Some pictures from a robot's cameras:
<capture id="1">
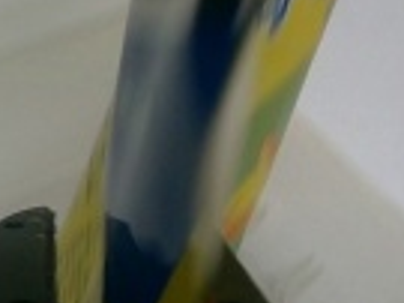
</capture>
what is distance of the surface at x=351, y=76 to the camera 29.3 centimetres
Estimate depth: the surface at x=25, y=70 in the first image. 26.0 centimetres
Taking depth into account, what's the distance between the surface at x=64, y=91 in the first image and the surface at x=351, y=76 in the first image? 11.8 centimetres
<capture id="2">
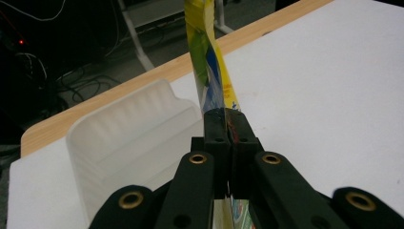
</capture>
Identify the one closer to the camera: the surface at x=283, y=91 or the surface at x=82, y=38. the surface at x=283, y=91
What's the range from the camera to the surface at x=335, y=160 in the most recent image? 25.0 centimetres
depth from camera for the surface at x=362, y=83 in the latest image 32.3 centimetres
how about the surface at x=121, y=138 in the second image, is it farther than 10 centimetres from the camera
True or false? true
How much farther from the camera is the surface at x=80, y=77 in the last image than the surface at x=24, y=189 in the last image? 122.7 centimetres
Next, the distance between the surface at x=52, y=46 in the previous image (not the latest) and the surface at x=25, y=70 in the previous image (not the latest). 1.8 centimetres
